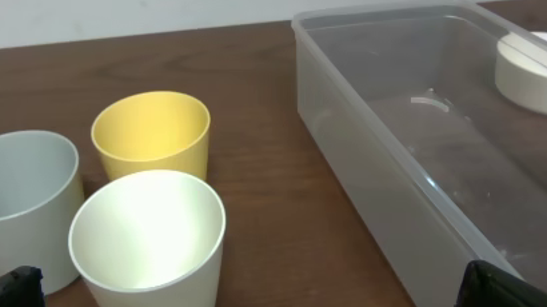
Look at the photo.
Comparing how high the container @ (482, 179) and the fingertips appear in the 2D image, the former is higher.
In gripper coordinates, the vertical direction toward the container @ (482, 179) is down.
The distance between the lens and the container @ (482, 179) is 35.5 cm.
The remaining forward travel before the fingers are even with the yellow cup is 21.5 cm.
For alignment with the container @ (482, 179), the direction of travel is right.
